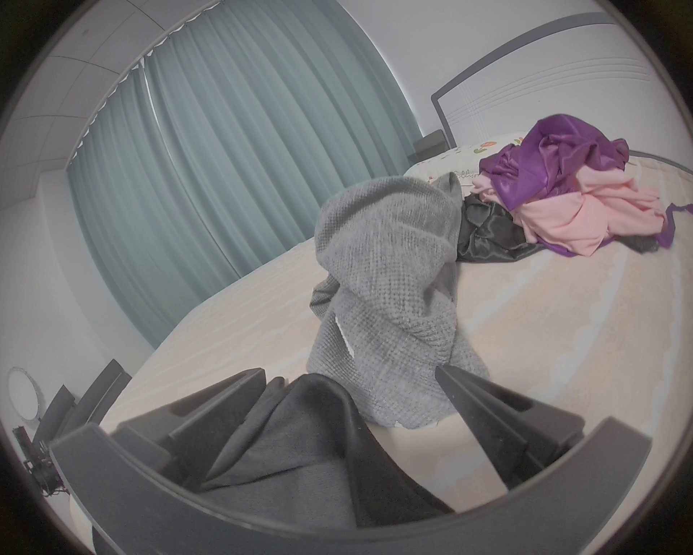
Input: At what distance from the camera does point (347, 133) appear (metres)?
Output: 1.064 metres
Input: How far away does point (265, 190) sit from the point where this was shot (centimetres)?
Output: 113.8 centimetres
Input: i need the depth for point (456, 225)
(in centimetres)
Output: 19.2 centimetres
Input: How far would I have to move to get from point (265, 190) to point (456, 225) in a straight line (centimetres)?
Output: 127.8 centimetres
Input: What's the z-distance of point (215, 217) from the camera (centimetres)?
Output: 115.1 centimetres
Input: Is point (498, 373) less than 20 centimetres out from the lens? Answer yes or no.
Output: yes
